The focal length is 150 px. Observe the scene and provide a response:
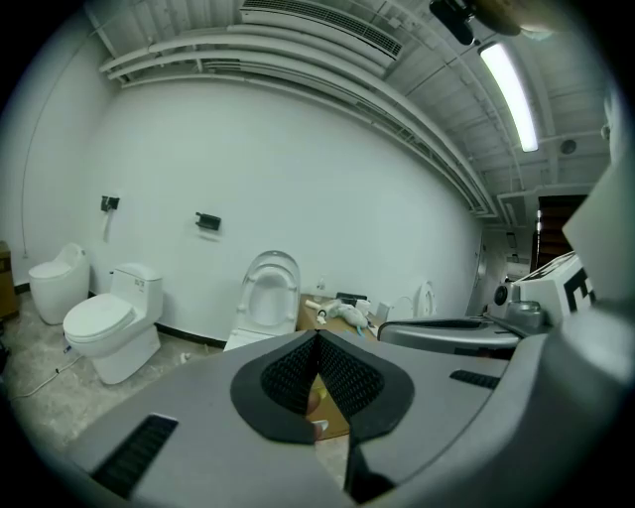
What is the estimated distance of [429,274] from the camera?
69.19 inches

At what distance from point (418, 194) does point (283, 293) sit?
1940 millimetres

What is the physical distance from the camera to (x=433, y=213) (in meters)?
1.73

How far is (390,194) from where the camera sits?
1466 millimetres

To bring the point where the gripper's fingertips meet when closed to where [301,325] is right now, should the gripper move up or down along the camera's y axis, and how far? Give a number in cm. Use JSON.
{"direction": "down", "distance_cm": 38.8}

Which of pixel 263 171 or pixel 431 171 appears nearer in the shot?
pixel 263 171

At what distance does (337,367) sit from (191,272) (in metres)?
1.32

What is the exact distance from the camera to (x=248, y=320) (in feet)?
2.75

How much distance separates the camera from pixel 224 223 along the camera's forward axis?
101.9 centimetres

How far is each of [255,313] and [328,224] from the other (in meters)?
0.89

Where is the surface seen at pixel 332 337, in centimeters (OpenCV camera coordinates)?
(1.1, 5.9, 9.8)

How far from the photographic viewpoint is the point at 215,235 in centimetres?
100.4

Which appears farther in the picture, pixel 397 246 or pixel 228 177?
pixel 397 246

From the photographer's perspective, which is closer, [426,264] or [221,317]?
[221,317]

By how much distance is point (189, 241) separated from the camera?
0.94m

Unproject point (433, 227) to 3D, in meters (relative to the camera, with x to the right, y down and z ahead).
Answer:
(1.595, -0.383, 1.737)

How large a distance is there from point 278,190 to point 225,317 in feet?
3.69

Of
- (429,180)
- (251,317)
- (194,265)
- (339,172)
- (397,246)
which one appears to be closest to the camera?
(251,317)

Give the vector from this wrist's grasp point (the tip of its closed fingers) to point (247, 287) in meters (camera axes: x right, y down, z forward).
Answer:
(-0.427, 0.139, 0.733)

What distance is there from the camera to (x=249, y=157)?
102.3 centimetres

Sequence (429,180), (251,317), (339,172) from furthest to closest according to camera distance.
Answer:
(429,180) > (339,172) > (251,317)

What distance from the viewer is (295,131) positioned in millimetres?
1112

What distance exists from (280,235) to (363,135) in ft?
4.62

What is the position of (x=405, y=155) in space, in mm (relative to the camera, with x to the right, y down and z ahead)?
(1122, -1278, 1529)

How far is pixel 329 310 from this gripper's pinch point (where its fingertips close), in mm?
843

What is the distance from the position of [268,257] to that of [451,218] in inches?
109.08

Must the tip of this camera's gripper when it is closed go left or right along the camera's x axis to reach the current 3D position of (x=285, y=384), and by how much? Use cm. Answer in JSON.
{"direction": "left", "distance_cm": 2.5}
